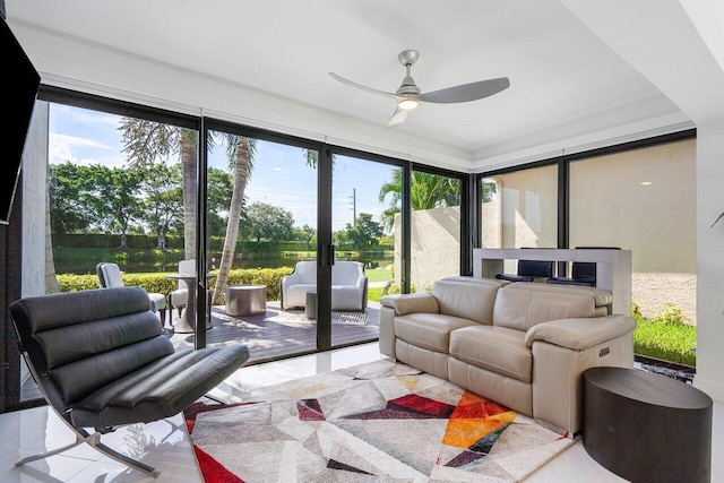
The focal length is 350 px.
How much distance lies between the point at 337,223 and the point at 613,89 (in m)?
3.01

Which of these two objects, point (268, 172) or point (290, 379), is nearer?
point (290, 379)

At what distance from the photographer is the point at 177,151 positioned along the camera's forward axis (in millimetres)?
3148

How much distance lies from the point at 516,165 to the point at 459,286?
7.30ft

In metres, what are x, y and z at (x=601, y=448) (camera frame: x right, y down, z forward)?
(1.26, 1.09, 1.88)

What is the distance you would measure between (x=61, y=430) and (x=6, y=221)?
1.40 metres

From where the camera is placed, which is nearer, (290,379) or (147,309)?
(147,309)

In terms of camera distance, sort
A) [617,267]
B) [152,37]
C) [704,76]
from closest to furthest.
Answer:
1. [704,76]
2. [152,37]
3. [617,267]

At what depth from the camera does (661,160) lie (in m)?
3.56

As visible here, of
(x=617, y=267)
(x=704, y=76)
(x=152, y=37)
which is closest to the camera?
(x=704, y=76)

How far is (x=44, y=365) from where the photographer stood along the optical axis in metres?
1.77

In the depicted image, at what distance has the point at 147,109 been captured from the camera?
2.98 metres

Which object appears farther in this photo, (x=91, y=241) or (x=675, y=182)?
(x=675, y=182)

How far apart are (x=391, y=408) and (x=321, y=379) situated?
78 centimetres

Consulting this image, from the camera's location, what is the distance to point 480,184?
5.40 metres

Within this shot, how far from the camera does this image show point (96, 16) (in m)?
2.37

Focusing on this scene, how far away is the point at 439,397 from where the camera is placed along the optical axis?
266 cm

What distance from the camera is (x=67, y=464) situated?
1.85m

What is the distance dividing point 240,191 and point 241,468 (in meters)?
2.37

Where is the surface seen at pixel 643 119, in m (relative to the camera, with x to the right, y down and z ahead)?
(2.81, -1.22, 3.54)

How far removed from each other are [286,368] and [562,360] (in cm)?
233

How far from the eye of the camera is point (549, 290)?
2.96 m

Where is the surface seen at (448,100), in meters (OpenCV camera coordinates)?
(0.66, -1.08, 2.72)
